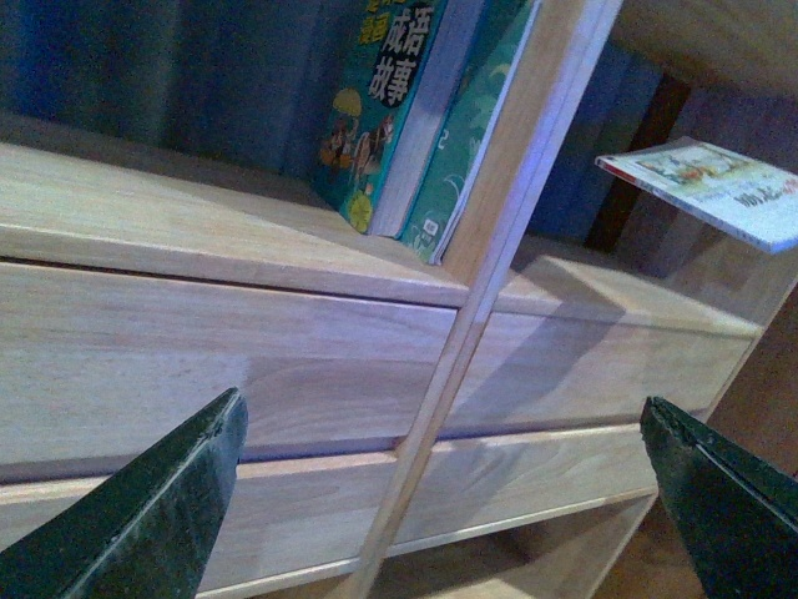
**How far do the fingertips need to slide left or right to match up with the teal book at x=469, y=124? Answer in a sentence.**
Measured left/right from the fingertips, the teal book at x=469, y=124 sits 0.050 meters to the right.

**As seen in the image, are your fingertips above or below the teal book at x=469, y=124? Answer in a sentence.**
The fingertips appear below the teal book at x=469, y=124 in the image.

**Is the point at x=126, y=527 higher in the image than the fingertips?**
No.

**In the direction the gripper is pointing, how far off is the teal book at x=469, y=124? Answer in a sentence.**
Measured along the approach axis, the fingertips are short of the teal book at x=469, y=124 by 0.349 meters.

